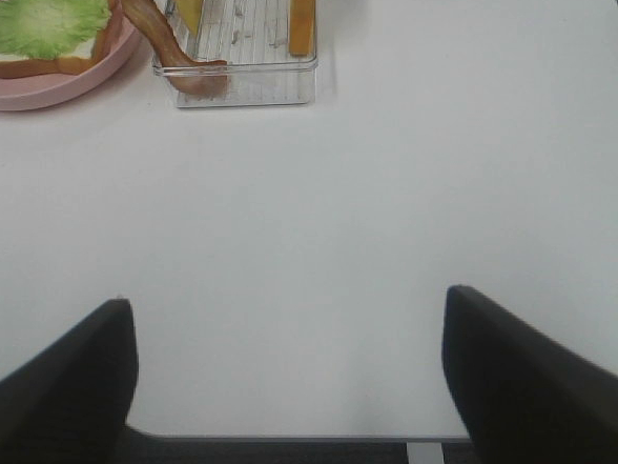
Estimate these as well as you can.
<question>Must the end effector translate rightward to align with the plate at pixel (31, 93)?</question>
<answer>no</answer>
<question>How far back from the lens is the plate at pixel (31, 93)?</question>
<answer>Roughly 0.431 metres.</answer>
